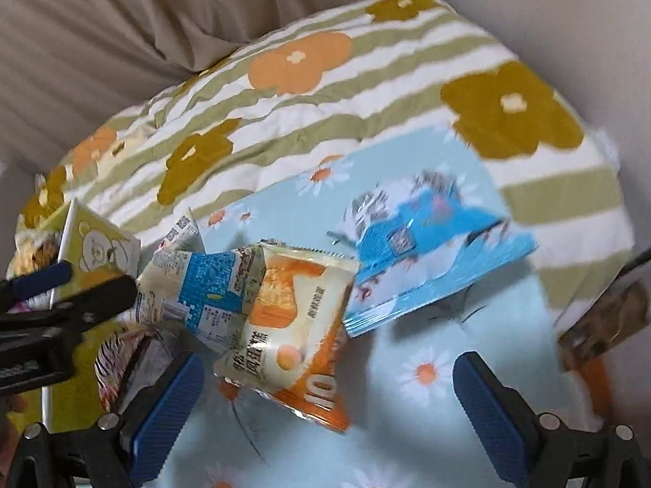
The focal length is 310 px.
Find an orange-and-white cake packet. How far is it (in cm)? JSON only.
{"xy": [292, 337], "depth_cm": 17.9}
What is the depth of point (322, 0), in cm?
85.7
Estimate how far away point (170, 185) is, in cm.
67.4
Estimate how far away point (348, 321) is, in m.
0.165
